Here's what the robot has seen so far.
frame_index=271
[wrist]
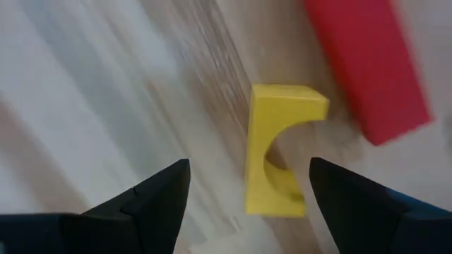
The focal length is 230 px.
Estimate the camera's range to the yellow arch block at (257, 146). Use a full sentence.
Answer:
The camera sees the yellow arch block at (257, 146) at a depth of 0.098 m.
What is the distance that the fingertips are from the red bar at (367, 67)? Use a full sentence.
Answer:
From the end effector fingertips to the red bar at (367, 67) it is 0.070 m.
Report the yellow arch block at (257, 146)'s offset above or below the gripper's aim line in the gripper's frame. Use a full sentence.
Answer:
In the gripper's own frame, the yellow arch block at (257, 146)'s up/down displacement from the approach line is 0.015 m up.
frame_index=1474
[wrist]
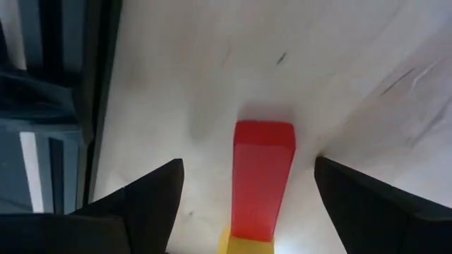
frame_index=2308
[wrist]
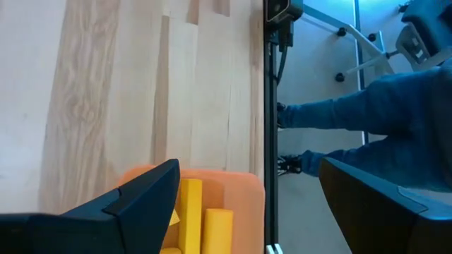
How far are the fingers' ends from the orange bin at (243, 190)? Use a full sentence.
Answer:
Measured from the fingertips, the orange bin at (243, 190) is 0.182 m away.
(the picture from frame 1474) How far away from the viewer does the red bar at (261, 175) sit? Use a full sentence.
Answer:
In camera coordinates, the red bar at (261, 175) has a depth of 0.100 m.
